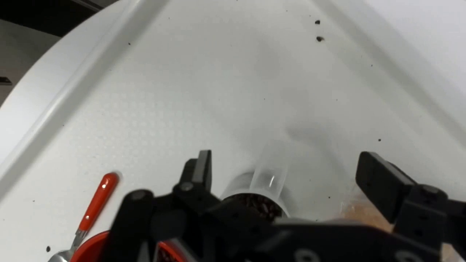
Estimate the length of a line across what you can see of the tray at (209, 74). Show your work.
Physical span ≈ 45.8 cm
Edge pixels: (21, 141), (403, 84)
Span in the image = √((403 - 21)² + (141 - 84)²) = 386 px
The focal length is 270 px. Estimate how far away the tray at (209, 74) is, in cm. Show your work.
Distance from the camera = focal length · physical span / span in the image = 270 · 45.8 / 386 = 32.0 cm
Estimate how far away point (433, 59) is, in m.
0.288
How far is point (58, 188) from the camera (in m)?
0.356
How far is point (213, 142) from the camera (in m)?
0.325
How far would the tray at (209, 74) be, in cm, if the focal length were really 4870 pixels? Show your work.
Distance from the camera = focal length · physical span / span in the image = 4870 · 45.8 / 386 = 577.8 cm
